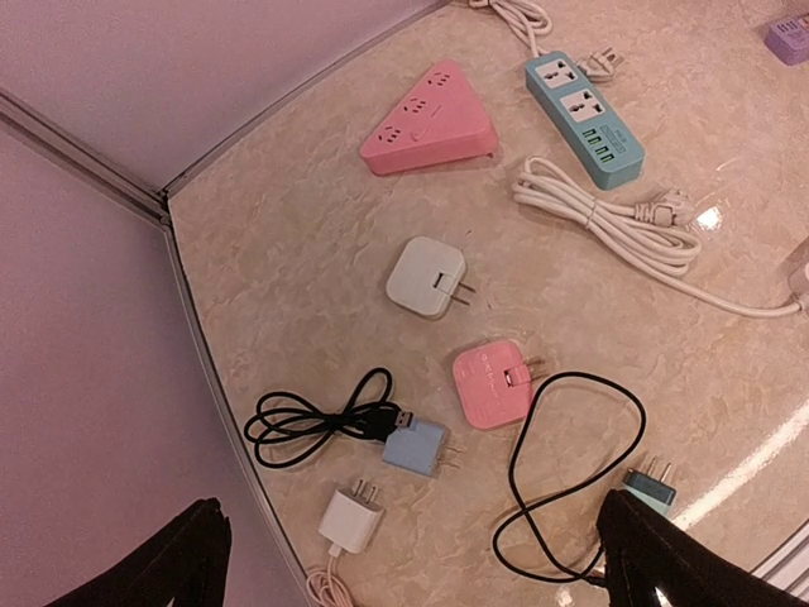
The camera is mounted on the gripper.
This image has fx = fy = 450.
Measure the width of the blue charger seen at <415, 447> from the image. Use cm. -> It's about 4.3 cm across.
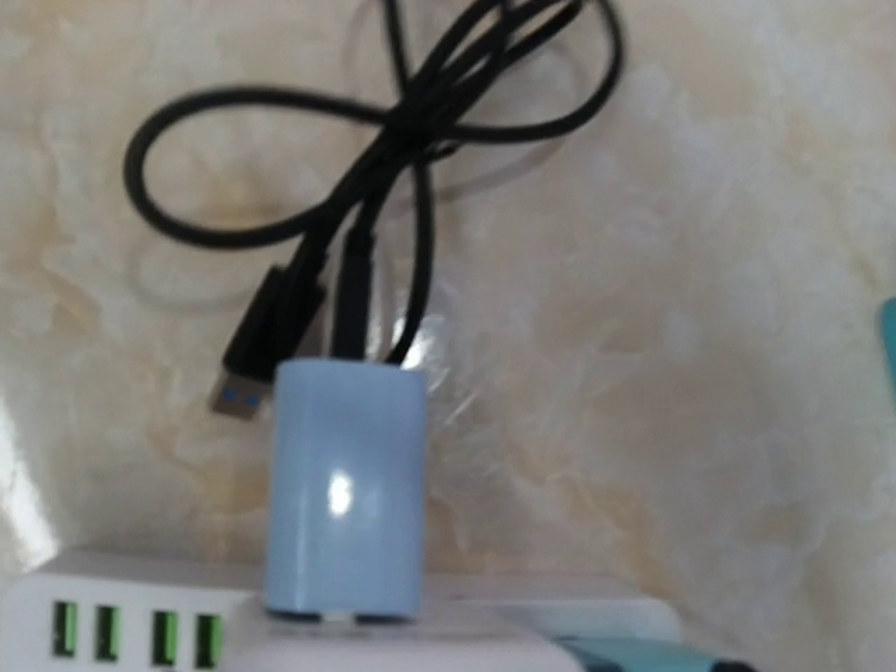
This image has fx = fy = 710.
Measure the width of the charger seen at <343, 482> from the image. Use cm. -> It's about 2.6 cm across.
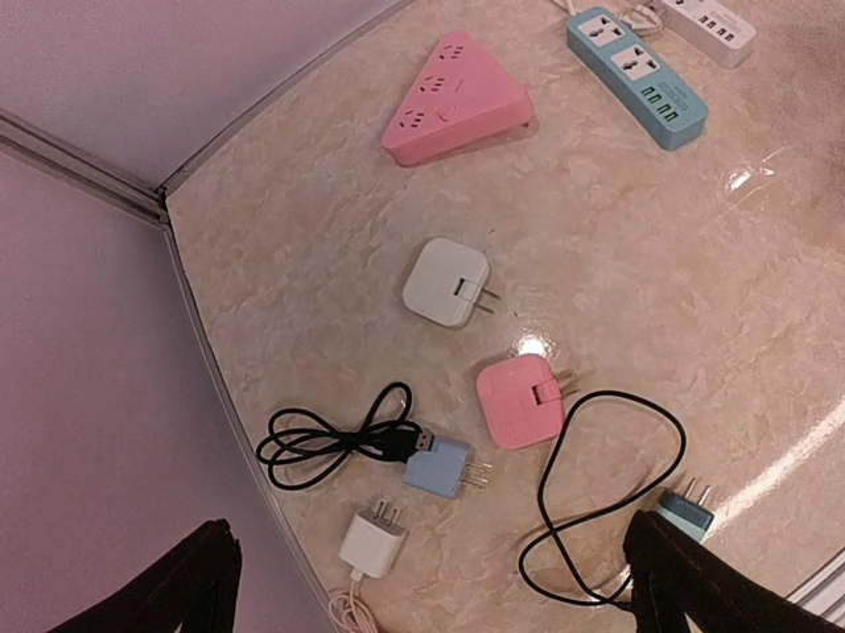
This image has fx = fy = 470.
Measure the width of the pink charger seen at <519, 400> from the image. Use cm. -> It's about 5.8 cm across.
